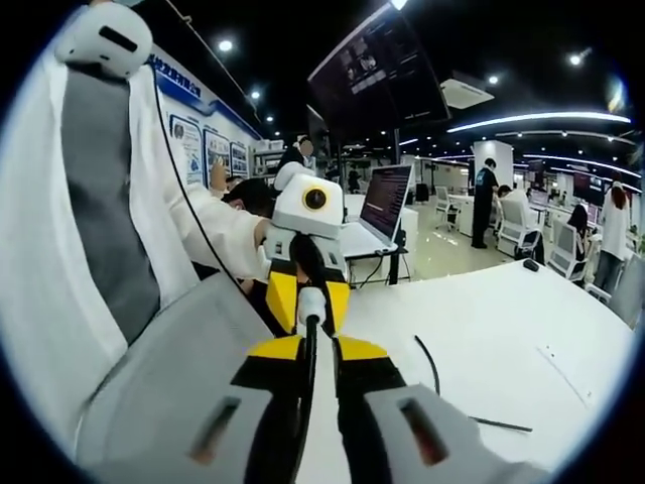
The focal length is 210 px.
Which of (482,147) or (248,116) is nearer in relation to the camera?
(248,116)

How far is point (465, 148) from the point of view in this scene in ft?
15.148

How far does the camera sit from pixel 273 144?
4.350m

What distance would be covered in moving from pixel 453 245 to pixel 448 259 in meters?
0.714

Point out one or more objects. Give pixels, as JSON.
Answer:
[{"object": "black cable", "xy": [306, 403]}]

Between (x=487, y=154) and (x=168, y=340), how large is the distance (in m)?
6.779

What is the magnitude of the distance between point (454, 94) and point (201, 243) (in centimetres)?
370.9

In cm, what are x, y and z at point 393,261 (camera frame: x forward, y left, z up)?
(78.3, -27.2, -7.0)

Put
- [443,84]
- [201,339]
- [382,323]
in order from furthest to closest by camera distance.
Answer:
[443,84]
[382,323]
[201,339]

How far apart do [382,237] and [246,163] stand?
12.825 feet

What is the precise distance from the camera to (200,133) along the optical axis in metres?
2.023

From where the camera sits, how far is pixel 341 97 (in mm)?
658

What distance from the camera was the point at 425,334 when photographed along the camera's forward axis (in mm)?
433

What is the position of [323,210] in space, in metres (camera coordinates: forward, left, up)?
(0.237, 0.000, 0.037)

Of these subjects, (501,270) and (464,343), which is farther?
(501,270)

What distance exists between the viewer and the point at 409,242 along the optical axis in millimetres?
2100

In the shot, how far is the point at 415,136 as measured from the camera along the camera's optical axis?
4780 millimetres

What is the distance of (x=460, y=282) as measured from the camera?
63.6 centimetres
